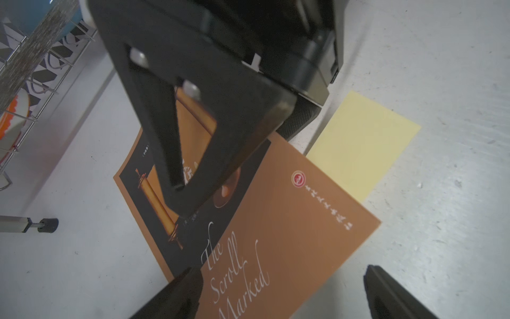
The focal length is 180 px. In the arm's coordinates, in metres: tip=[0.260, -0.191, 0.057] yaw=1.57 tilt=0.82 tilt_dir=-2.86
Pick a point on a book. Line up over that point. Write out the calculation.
Book: at (275, 221)
Going straight down, the gripper lands at: (280, 254)
Error right in the picture ≈ 0.005 m (measured parallel to the ground, though from here the point appears left of the landing spot)
Error up in the picture ≈ 0.022 m
Picture right, in the arm's axes = (cos(yaw), sin(yaw)) = (cos(1.57), sin(1.57)) = (0.001, 1.000)
Picture up, in the arm's axes = (-sin(yaw), cos(yaw)) = (-1.000, 0.001)
Move = error right × picture right + error up × picture up = 0.005 × (0.001, 1.000) + 0.022 × (-1.000, 0.001) = (-0.022, 0.005) m
New position = tip + move = (0.260, -0.191) + (-0.022, 0.005) = (0.238, -0.186) m
Distance to move = √((-0.022)² + 0.005²) = 0.023 m
Already lined up (within 0.02 m)? 0.023 ≥ 0.02, so no
